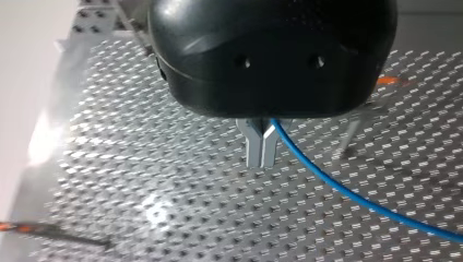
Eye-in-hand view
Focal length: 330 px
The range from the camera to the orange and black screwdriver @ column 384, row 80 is 43.6 centimeters.
